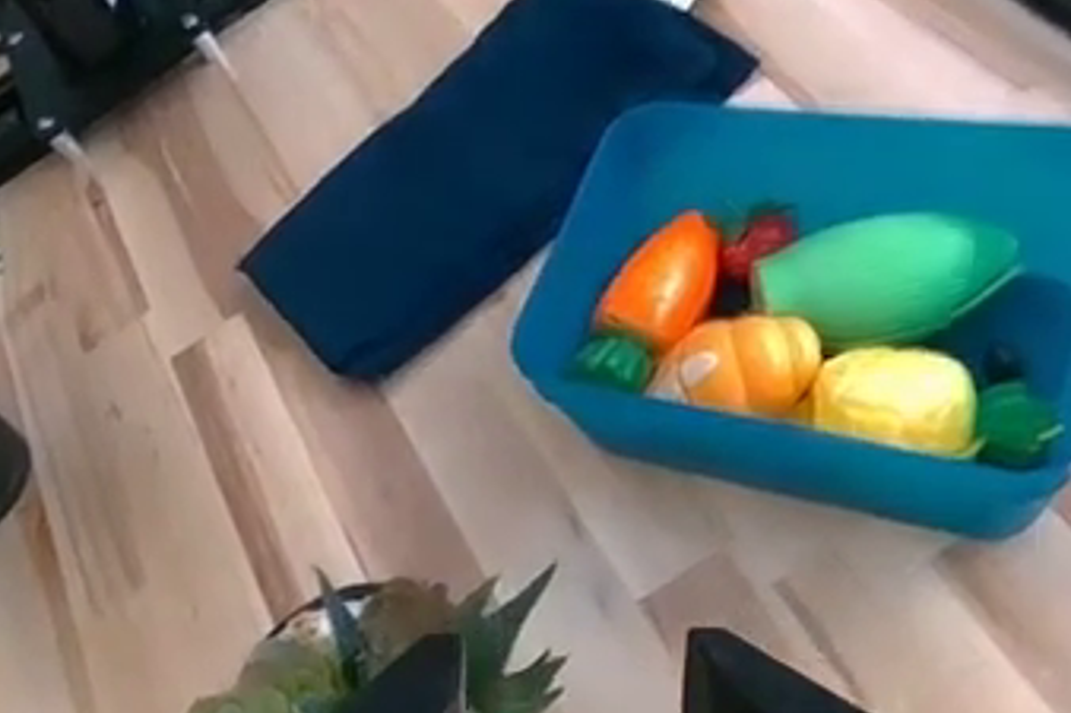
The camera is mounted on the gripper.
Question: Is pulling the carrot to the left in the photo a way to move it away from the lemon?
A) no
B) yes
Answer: B)

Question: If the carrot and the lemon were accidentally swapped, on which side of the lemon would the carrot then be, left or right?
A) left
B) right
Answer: B)

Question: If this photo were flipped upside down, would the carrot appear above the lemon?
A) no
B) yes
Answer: A)

